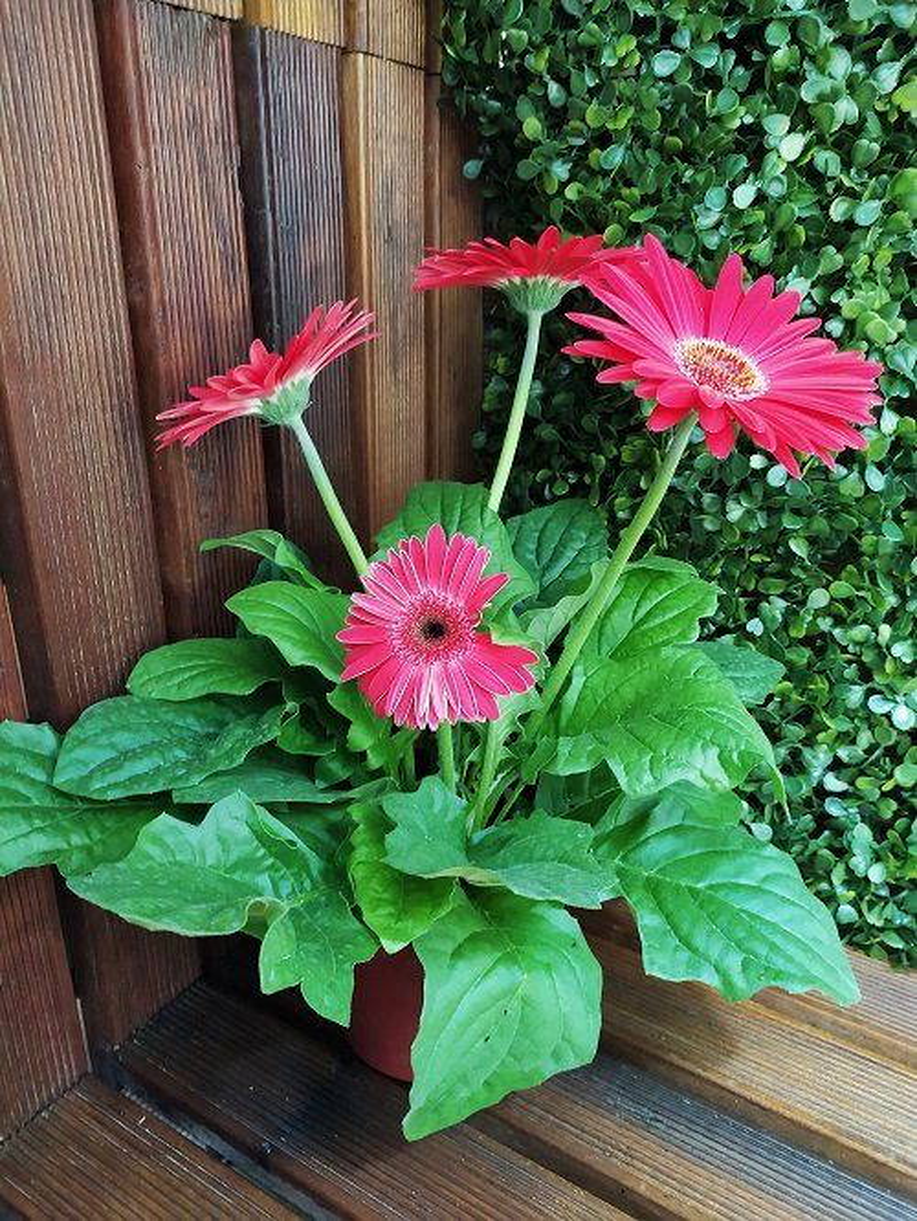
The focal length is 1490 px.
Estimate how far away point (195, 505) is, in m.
0.673
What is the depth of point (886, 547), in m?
0.708
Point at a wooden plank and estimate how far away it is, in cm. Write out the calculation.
Location: (296, 261)
Edge pixels: (279, 35), (323, 574)
Size in the image = sqrt((323 - 279)**2 + (574 - 35)**2) = 541 px
True size ~ 25.1 cm
Distance from the camera = focal length * true size / size in the image = 1490 * 25.1 / 541 = 69.1 cm
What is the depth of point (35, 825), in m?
0.608
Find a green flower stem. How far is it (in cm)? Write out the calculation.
Location: (611, 571)
Edge pixels: (527, 736), (692, 413)
Size in the image = sqrt((692 - 527)**2 + (736 - 413)**2) = 363 px
True size ~ 14.6 cm
Distance from the camera = focal length * true size / size in the image = 1490 * 14.6 / 363 = 59.9 cm
